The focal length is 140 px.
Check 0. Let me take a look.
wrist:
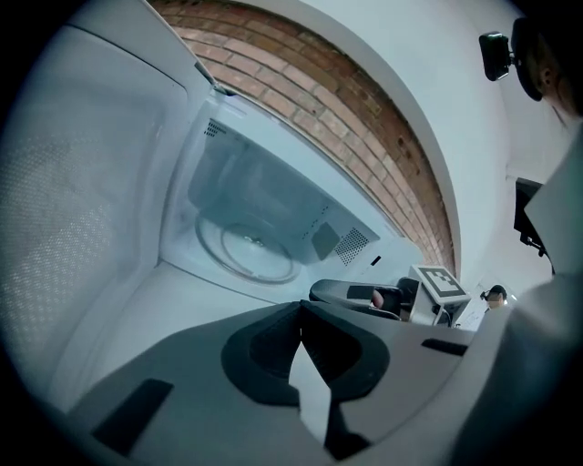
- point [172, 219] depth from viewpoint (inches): 6.2
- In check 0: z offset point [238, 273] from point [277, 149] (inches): 3.4
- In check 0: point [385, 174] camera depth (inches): 19.2
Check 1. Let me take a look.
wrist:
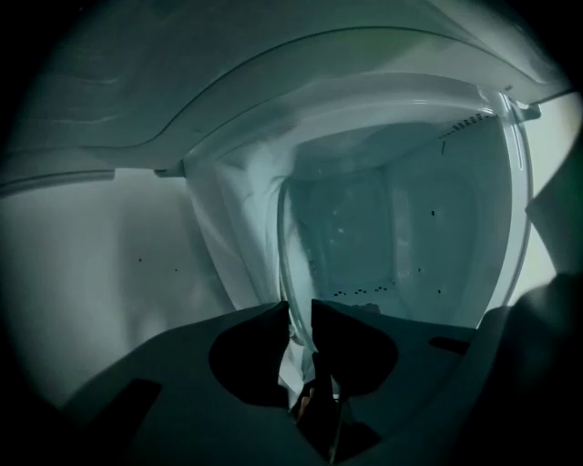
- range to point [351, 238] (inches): 11.8
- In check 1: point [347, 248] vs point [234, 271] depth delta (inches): 8.2
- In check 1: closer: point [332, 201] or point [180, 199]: point [180, 199]
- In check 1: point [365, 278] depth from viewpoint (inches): 12.4
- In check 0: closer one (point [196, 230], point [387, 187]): point [196, 230]
